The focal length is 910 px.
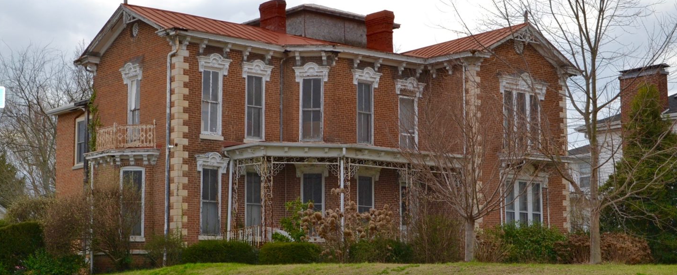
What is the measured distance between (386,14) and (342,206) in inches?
323

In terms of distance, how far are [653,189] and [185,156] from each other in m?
14.4

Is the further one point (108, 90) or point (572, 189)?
point (572, 189)

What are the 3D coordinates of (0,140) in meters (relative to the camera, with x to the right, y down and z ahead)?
(-17.98, 0.14, 48.34)

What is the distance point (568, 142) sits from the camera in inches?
791

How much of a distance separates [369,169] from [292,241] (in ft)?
14.7

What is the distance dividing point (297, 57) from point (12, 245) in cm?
950

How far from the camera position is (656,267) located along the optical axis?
16.1 metres

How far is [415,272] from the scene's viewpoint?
1647cm

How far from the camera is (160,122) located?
2558 centimetres

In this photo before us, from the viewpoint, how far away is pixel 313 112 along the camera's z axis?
26925 mm

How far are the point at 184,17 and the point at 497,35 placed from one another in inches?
379

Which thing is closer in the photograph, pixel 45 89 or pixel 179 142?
pixel 179 142

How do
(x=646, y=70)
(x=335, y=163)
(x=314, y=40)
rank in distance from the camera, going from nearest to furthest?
1. (x=646, y=70)
2. (x=335, y=163)
3. (x=314, y=40)

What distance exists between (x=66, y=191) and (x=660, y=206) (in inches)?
771

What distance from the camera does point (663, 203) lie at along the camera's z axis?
2882cm

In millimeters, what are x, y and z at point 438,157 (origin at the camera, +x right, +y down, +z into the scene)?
(2198, 443, 19957)

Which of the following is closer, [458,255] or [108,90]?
[458,255]

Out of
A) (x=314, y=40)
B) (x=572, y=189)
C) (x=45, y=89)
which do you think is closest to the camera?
(x=314, y=40)

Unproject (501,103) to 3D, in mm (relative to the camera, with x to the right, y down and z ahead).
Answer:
(3756, -776, 20786)

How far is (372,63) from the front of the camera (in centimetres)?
2763

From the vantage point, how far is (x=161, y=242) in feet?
78.0

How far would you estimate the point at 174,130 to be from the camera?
2500 centimetres
